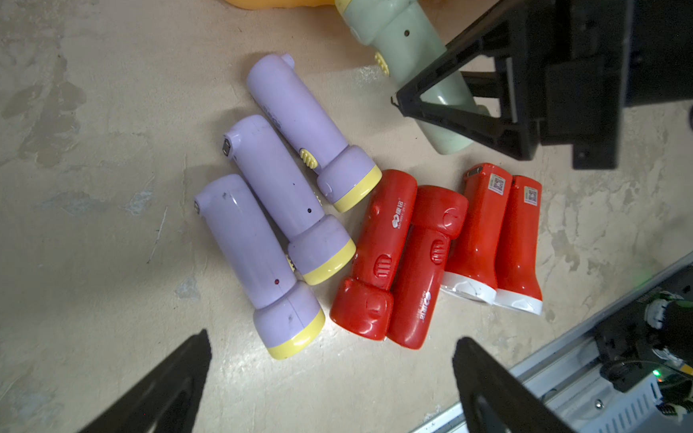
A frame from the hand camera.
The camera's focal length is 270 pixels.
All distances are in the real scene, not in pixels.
The spot at pixel column 360, row 349 and the spot at pixel column 284, row 389 sit about 7 cm from each other.
The depth of the spot at pixel column 360, row 349 exceeds that of the spot at pixel column 133, row 204 by 5 cm.
In the comparison between the spot at pixel column 284, row 389 and the spot at pixel column 297, row 300, the closer to the camera is the spot at pixel column 297, row 300.
The distance separating the spot at pixel column 120, row 148 and the spot at pixel column 79, row 224 is roughly 6 cm.
Relative to the camera, the spot at pixel column 120, row 148 sits at a depth of 18 cm.
